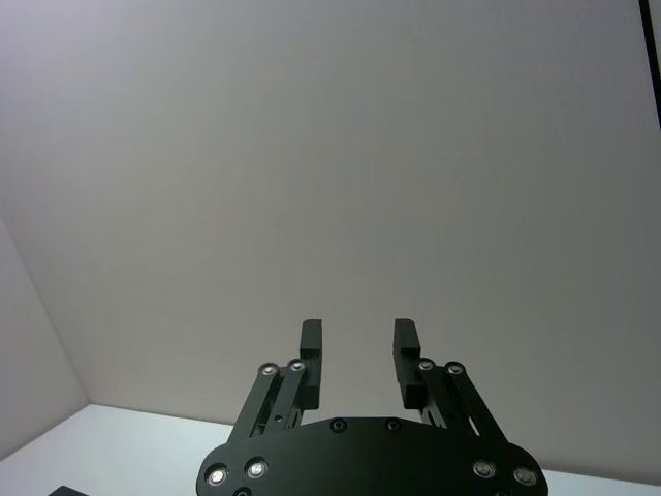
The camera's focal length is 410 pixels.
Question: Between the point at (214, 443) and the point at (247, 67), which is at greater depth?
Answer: The point at (214, 443), by depth.

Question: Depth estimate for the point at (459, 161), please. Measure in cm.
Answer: It's about 31 cm away.

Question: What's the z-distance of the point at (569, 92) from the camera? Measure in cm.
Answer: About 27 cm from the camera.

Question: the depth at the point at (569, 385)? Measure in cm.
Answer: Approximately 33 cm.

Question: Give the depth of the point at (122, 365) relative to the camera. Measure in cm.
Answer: Somewhere near 69 cm.

